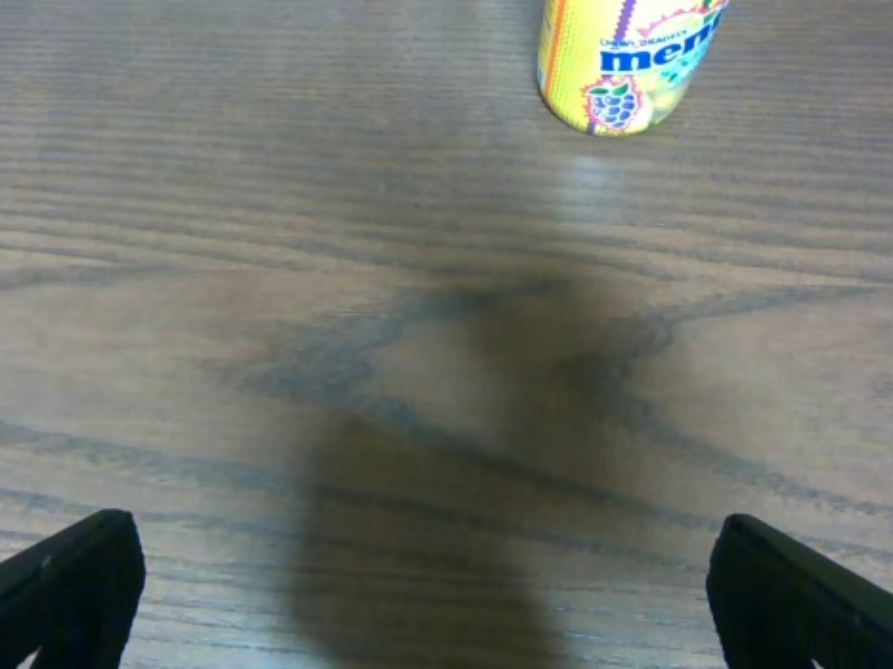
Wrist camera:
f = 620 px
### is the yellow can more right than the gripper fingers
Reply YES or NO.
YES

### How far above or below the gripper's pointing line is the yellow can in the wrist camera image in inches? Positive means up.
2.8

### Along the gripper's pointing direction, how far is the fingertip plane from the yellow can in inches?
5.3

